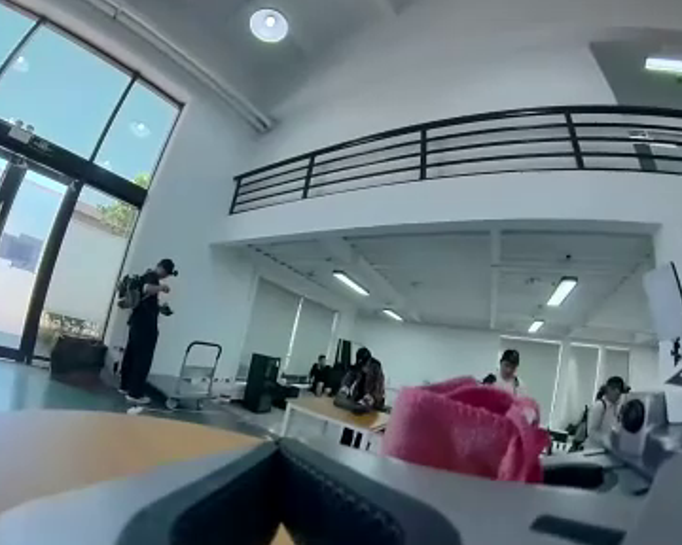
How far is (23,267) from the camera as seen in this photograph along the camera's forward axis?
2.130 m

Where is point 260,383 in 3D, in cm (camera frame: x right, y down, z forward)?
(-134.5, 191.8, 456.0)

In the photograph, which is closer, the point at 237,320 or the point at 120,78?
the point at 120,78

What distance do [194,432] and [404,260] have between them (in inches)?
156.70

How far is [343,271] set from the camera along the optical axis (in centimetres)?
512.1

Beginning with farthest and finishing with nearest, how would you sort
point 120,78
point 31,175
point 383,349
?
point 383,349 → point 120,78 → point 31,175

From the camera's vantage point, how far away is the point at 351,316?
669.7cm

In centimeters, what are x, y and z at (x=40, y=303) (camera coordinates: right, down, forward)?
(-359.1, 29.6, 229.5)

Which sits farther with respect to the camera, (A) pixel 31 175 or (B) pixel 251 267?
(B) pixel 251 267

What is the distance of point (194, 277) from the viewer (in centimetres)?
410.9

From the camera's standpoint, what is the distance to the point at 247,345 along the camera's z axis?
5066 mm

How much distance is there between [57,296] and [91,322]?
1.931 ft

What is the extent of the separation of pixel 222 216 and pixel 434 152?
337.8 centimetres

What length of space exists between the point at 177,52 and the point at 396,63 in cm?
322.6

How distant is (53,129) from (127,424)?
4.144 metres

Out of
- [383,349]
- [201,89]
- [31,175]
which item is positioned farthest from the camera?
[383,349]

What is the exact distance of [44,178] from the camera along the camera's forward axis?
7.581 ft

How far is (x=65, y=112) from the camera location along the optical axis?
7.931 feet

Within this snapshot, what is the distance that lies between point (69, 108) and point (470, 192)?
15.943 feet

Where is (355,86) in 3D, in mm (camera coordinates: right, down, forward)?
(312, -2874, 4139)

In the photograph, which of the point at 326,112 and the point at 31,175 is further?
the point at 326,112

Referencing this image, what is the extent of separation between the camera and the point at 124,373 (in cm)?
266.0

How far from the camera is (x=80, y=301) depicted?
276.3 cm
